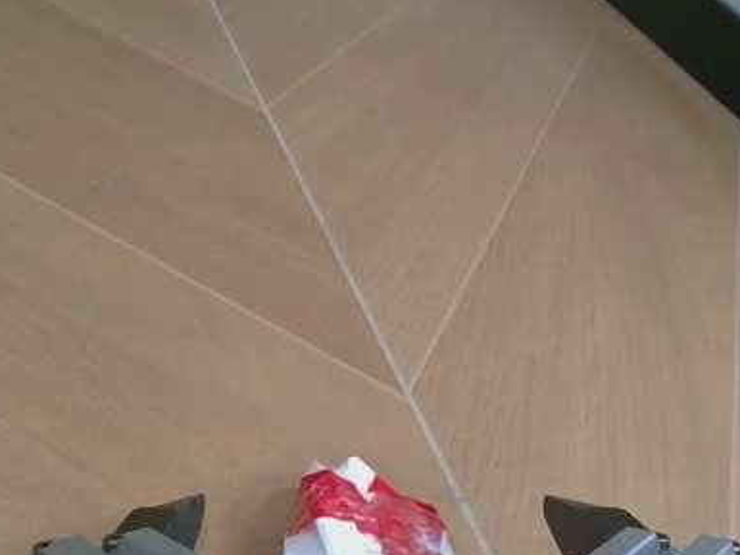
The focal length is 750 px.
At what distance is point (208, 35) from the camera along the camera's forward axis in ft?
1.51

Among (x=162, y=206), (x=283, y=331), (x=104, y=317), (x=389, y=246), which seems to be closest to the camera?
(x=104, y=317)

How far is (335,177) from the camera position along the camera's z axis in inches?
15.83

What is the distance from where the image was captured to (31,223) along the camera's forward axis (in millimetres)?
296

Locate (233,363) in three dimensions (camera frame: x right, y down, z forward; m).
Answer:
(-0.052, 0.033, 0.283)

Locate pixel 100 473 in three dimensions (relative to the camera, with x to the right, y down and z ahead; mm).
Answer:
(-85, 62, 229)

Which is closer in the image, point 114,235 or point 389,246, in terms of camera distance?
point 114,235

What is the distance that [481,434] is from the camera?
0.30 m

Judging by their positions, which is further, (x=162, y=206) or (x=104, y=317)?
(x=162, y=206)

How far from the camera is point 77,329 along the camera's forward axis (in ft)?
0.87

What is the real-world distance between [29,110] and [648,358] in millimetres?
320

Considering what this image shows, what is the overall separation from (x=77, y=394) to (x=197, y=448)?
44 millimetres

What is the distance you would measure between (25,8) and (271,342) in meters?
0.25

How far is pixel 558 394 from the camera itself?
1.103ft

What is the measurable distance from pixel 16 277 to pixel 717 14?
2.215 feet

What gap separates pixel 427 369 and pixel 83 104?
210 mm

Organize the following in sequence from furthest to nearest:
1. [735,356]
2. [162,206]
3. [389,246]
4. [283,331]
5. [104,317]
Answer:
[735,356] → [389,246] → [162,206] → [283,331] → [104,317]

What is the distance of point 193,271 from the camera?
0.31 meters

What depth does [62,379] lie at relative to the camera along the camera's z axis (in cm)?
24.8

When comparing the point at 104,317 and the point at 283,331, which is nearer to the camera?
the point at 104,317

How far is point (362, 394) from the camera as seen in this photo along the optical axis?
0.972 feet

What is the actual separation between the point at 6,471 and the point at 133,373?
5.7cm

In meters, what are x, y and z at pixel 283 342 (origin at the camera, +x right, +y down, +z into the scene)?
(-0.035, 0.027, 0.301)
